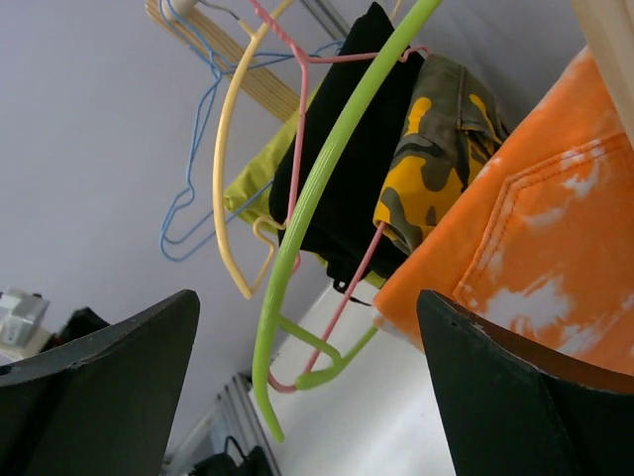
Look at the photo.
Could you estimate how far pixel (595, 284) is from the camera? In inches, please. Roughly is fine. 9 in.
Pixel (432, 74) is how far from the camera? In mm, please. 409 mm.
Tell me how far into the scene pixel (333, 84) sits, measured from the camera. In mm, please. 414 mm.
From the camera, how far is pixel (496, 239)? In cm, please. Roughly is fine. 21 cm.
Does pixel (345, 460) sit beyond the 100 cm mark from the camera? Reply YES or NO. NO.
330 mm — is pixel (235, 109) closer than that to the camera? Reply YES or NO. NO.
